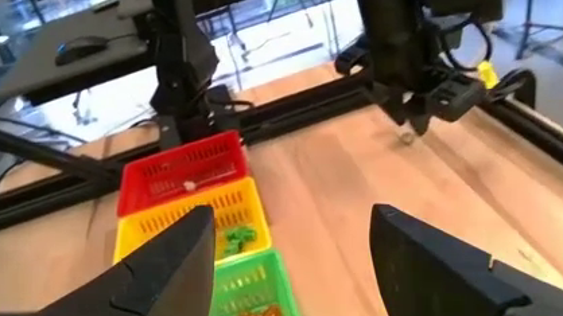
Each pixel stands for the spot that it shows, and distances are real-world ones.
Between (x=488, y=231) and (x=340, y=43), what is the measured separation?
266.8cm

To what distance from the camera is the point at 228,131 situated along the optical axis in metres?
0.63

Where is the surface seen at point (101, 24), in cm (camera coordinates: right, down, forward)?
(-49.3, -36.5, 115.3)

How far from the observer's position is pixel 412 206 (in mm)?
469

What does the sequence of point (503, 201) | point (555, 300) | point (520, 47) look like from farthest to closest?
point (520, 47) → point (503, 201) → point (555, 300)

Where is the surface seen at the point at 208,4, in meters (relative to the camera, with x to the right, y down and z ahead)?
(-0.160, -0.333, 0.928)

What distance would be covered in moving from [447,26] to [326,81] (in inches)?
12.61

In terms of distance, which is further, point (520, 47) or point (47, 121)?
point (47, 121)

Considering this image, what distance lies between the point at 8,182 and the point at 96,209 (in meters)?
0.23

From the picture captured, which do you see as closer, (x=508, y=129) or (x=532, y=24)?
(x=508, y=129)

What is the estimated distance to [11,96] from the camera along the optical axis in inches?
36.04

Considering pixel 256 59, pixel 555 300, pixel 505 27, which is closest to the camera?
pixel 555 300

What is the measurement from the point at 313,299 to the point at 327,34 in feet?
9.61

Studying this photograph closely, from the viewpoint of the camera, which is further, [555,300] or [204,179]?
[204,179]

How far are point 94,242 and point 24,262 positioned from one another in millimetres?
93

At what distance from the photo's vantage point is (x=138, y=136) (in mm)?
743

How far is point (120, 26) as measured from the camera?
109.0 cm

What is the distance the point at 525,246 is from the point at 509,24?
2722 millimetres

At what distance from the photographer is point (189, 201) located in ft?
1.56

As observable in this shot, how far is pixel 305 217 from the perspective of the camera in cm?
49.1

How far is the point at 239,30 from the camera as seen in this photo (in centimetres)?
350.3

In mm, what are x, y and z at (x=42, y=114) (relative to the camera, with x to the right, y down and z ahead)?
(-1695, -305, 2973)

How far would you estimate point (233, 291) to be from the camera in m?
0.39
